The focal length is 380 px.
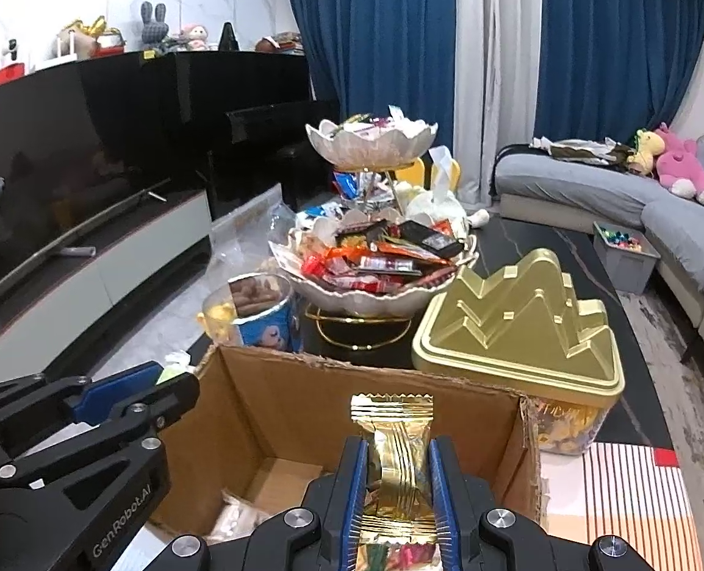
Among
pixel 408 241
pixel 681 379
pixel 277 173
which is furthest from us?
pixel 277 173

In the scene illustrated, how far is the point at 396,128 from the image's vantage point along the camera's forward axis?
47.4 centimetres

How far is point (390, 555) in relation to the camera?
8.47 inches

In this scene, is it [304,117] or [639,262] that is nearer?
[639,262]

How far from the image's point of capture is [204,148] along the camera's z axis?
1.603 metres

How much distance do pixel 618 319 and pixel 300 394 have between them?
1.818 ft

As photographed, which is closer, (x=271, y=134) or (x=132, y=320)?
(x=132, y=320)

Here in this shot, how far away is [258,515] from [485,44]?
2.645 m

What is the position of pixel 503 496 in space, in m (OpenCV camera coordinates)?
(0.104, 0.146, 0.217)

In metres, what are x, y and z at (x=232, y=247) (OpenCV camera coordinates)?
(-0.177, -0.059, 0.539)

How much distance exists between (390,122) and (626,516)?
0.626m

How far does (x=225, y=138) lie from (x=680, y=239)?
1899mm

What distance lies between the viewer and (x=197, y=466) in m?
0.247

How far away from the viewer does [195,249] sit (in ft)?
5.363

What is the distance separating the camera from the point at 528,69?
1990mm

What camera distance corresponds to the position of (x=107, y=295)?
1.172 meters

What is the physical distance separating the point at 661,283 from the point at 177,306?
2.241 metres

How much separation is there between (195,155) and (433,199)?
1347 millimetres

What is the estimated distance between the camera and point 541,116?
2.096 metres

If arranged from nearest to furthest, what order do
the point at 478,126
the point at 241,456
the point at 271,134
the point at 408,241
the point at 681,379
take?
1. the point at 241,456
2. the point at 408,241
3. the point at 681,379
4. the point at 271,134
5. the point at 478,126

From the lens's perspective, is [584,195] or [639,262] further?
[584,195]

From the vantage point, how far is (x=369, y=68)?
2281 mm

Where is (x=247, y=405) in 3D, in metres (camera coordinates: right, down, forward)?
(-0.093, 0.101, 0.308)
